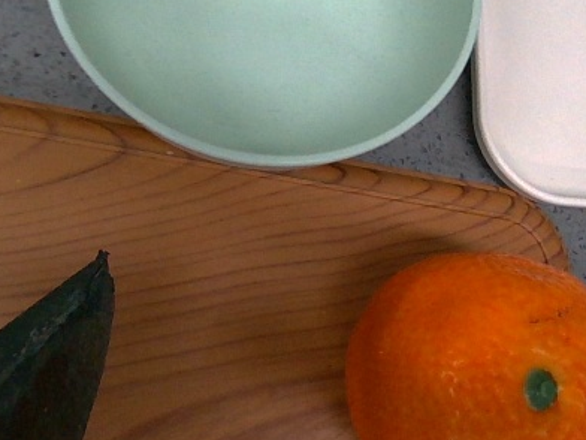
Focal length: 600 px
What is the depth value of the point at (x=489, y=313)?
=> 5.6 in
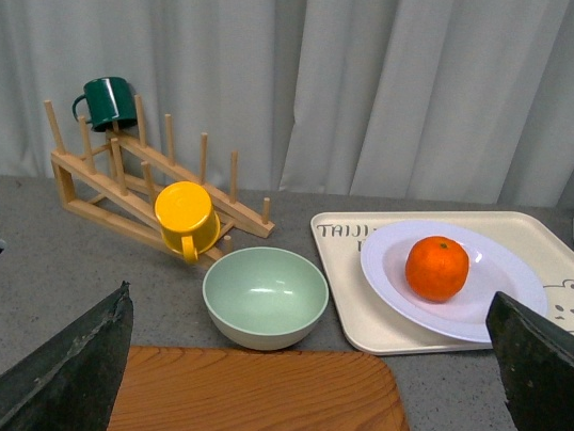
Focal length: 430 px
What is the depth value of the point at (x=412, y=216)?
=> 28.2 in
